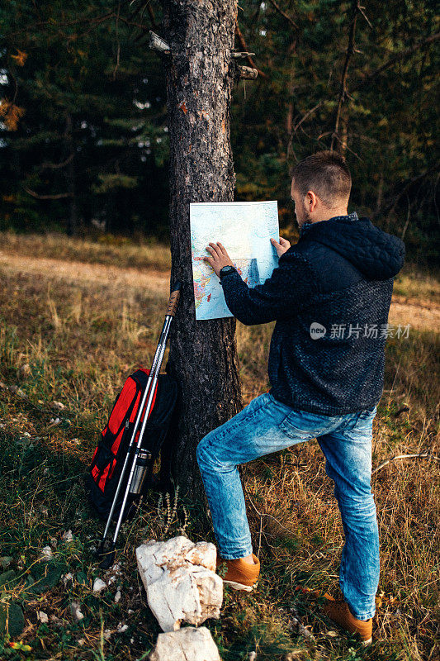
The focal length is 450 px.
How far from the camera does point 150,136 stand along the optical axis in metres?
12.0

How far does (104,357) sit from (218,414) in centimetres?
253

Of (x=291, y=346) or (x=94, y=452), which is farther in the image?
(x=94, y=452)

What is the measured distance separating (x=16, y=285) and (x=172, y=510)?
5.46 meters

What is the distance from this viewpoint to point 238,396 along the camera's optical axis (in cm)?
294

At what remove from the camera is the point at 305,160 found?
2.13 meters

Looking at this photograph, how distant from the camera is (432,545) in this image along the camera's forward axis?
288cm

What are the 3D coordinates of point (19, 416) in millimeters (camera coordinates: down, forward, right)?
(697, 3645, -1620)

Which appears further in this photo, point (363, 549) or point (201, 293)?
point (201, 293)

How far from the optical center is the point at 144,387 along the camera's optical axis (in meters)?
2.69

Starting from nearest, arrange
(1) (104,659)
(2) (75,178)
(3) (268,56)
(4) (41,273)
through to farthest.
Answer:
1. (1) (104,659)
2. (3) (268,56)
3. (4) (41,273)
4. (2) (75,178)

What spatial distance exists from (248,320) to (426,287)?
1105cm

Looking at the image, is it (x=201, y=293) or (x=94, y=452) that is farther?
(x=94, y=452)

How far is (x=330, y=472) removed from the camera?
2.33 metres

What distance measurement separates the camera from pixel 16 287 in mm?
6914

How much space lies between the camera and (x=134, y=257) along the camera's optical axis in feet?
43.5

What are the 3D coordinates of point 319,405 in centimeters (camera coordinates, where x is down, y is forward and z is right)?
(33, 197, 43)

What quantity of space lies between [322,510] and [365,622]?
0.81 m

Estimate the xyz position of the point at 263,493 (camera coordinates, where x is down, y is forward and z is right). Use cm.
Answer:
(110, 306, 30)

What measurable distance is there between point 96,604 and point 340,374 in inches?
65.0

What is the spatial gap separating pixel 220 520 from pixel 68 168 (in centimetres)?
1779

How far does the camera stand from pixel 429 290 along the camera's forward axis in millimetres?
11609

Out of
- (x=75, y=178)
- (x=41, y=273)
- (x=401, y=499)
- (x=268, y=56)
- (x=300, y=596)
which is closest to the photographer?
(x=300, y=596)
